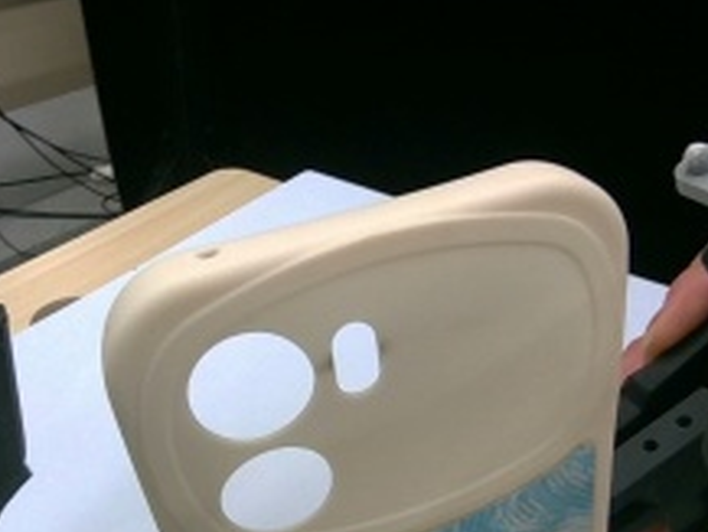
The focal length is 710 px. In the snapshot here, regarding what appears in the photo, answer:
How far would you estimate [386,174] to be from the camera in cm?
126.0

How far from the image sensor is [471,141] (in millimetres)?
1120

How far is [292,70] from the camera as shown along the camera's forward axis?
4.214 ft

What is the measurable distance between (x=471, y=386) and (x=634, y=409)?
84 mm

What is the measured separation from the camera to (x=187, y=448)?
4.07 inches

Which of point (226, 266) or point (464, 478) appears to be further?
point (464, 478)

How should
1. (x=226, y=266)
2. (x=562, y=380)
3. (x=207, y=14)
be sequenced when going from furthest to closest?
(x=207, y=14), (x=562, y=380), (x=226, y=266)

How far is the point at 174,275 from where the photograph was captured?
0.095 metres

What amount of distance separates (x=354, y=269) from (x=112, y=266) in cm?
45.7

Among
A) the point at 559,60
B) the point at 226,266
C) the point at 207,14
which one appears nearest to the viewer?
the point at 226,266

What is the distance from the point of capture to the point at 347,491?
0.394 feet

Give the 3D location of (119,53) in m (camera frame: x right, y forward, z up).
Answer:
(-0.443, 1.308, 0.399)

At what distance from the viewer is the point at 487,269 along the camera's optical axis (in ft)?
0.367

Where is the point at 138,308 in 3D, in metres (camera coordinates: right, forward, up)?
(-0.029, 0.093, -0.006)

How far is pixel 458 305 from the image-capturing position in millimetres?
113

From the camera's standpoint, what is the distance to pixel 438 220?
0.104 m

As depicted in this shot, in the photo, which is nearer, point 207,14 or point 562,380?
point 562,380

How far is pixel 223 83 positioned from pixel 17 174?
0.966 m

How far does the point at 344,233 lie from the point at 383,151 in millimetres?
1155

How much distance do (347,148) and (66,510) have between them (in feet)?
3.379

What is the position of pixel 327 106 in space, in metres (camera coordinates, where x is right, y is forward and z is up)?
(-0.049, 1.268, 0.285)

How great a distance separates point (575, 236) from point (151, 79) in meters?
1.379

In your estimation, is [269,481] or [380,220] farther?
[269,481]
